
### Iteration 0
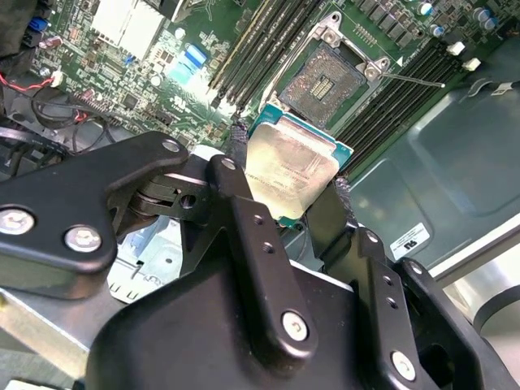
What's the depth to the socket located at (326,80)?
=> About 27.5 cm
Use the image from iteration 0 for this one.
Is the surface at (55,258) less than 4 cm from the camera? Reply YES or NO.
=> NO
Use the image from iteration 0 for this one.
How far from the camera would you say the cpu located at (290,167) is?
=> About 14.3 cm

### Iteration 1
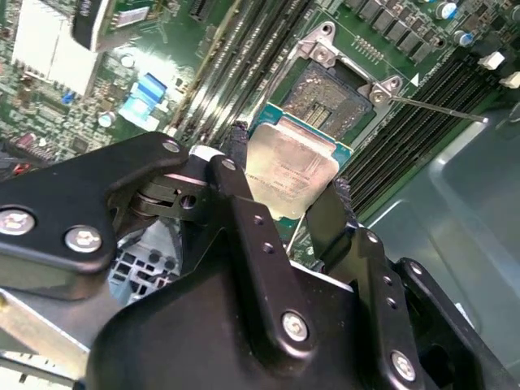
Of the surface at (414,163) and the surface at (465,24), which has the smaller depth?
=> The surface at (465,24)
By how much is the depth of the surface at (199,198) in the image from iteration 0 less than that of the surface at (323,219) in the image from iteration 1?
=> 3.9 cm
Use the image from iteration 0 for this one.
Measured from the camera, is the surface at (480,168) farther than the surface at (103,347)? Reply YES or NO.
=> YES

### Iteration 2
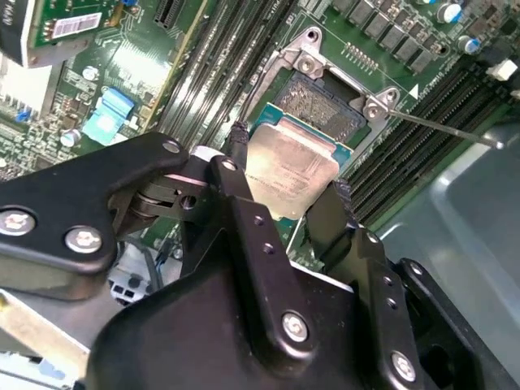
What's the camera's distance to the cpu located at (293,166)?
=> About 14.4 cm
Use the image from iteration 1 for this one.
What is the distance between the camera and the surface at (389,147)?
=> About 22.6 cm

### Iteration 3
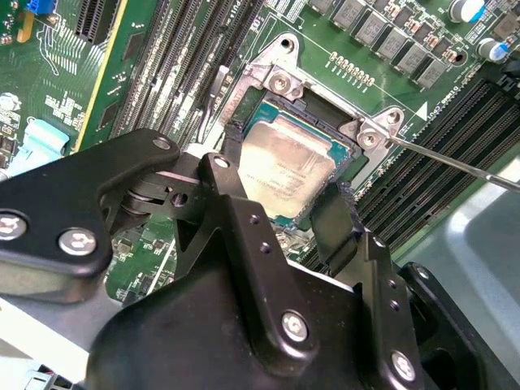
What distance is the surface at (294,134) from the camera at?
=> About 13.9 cm
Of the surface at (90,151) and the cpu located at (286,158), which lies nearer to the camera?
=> The surface at (90,151)
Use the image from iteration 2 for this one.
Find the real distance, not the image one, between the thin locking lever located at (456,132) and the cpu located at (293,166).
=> About 7.1 cm
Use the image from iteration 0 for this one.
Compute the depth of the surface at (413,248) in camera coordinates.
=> About 22.5 cm
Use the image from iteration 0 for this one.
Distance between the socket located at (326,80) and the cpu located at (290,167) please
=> About 16.2 cm
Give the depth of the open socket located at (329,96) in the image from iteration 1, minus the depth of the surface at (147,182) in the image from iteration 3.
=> 11.1 cm
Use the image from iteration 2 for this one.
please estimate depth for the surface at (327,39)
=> About 16.6 cm
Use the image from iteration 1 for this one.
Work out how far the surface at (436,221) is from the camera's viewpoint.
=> About 20.8 cm
